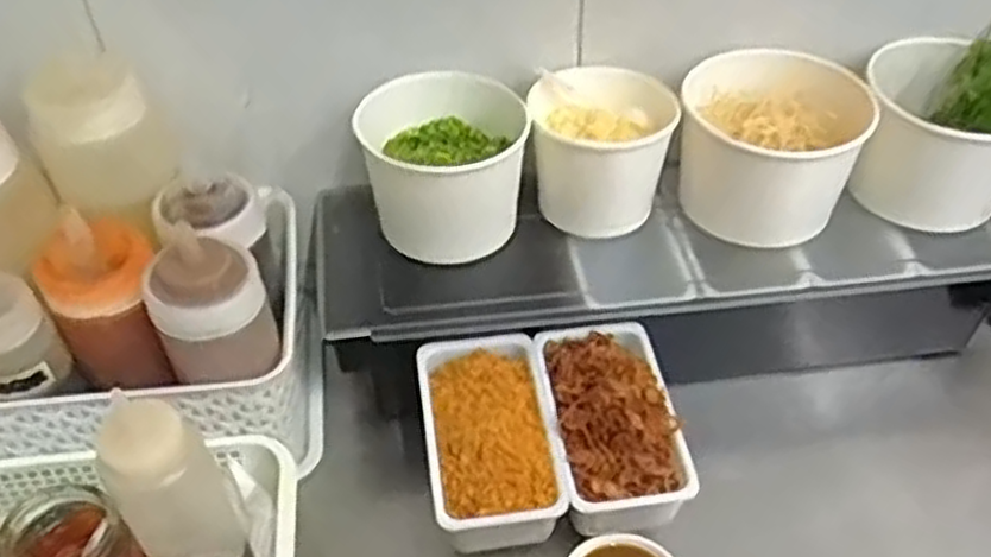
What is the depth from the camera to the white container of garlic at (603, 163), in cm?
60.2
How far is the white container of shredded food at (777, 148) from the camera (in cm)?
61.6
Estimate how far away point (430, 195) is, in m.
0.548
